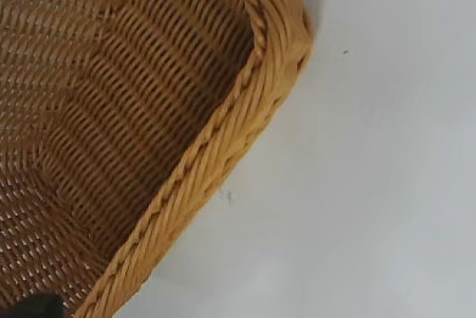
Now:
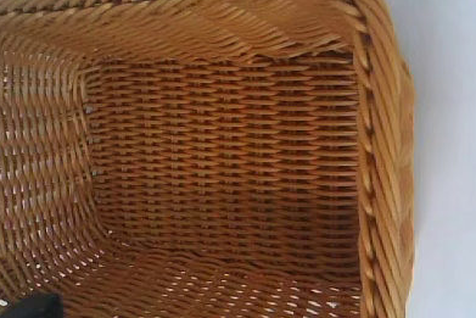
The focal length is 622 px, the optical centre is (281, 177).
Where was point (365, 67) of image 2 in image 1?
moved
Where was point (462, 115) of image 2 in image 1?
[462, 142]
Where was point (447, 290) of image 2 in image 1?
[448, 316]
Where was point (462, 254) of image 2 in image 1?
[462, 280]
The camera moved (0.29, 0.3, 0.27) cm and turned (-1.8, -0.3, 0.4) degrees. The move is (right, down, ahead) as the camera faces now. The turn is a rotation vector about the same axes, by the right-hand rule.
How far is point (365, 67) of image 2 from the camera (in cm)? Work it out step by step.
Same point in image 1: it moved, so can't triangulate
Depth by eye ≈ 20.3 cm
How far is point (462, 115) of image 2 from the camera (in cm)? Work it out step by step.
Same point in image 1: (462, 142)
Lens distortion: small
Without the rotation = (462, 142) rotated by (1.8, 0.3, -0.4) degrees = (466, 121)
Shift in y = 121 - 115 = 6 px, too small to triangulate
Depth by eye ≈ 30.1 cm
